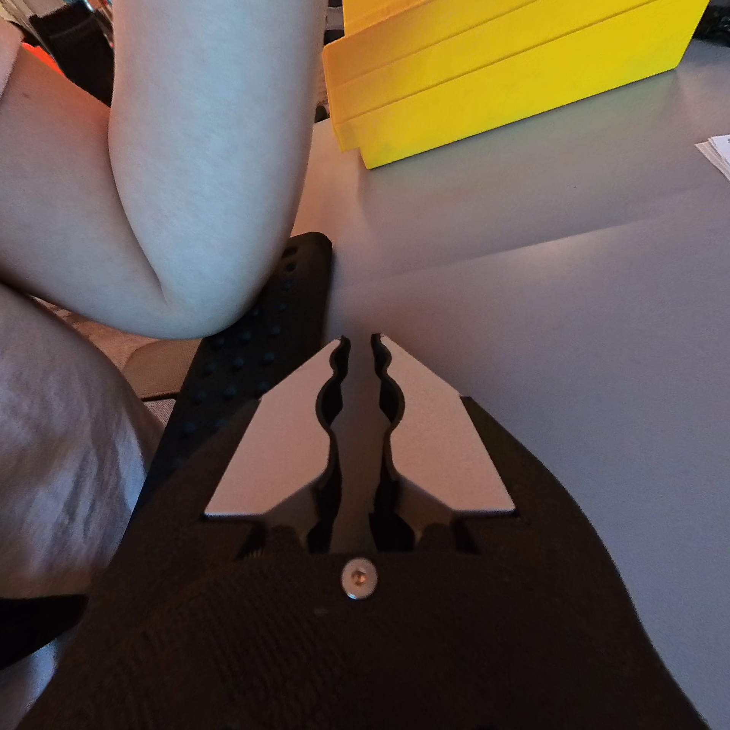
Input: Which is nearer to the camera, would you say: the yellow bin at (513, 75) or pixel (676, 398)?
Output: Pixel (676, 398).
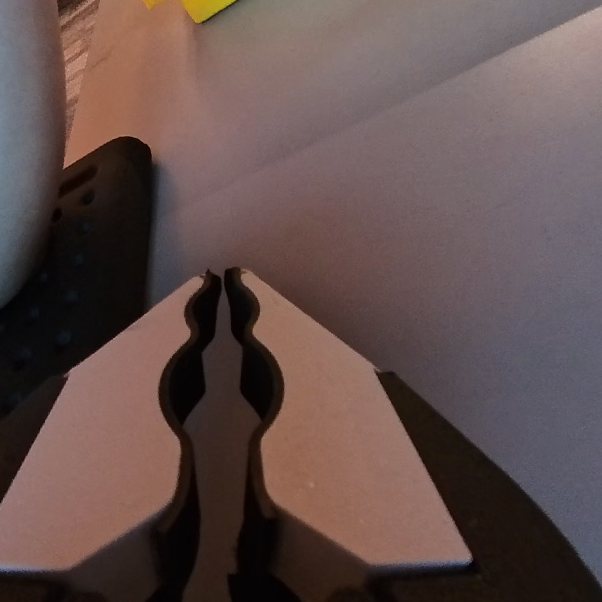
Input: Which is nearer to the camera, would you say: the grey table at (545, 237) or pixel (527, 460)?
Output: Pixel (527, 460).
